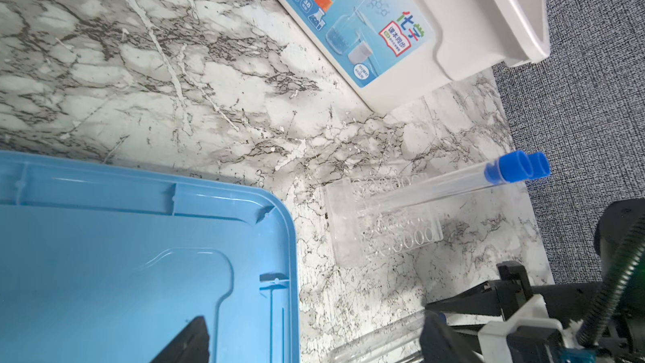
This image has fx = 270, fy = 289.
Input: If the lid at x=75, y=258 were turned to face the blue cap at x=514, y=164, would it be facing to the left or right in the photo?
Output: right
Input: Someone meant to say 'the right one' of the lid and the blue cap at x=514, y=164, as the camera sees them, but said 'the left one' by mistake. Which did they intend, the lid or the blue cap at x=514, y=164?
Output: the blue cap
